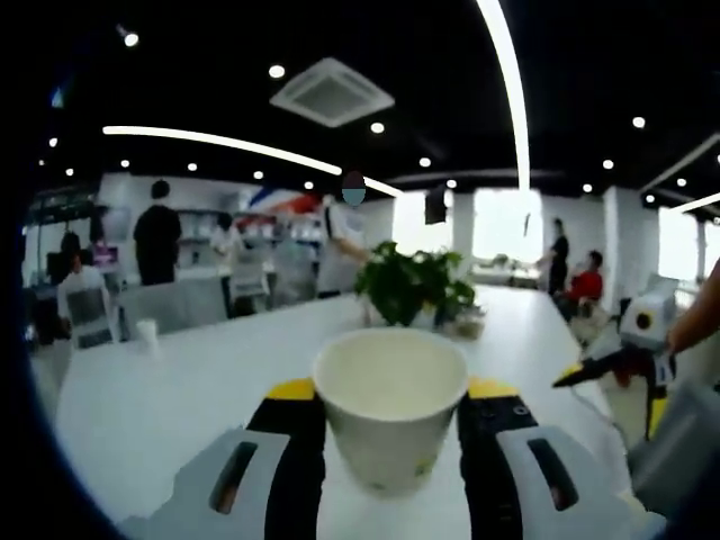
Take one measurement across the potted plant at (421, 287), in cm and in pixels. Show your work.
Real span ~ 38.1 cm
Edges: (358, 277), (474, 296)
Apparent span = sqrt((474 - 358)**2 + (296 - 277)**2) = 118 px
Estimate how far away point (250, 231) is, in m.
4.434
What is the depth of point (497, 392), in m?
0.077
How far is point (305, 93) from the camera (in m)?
1.654
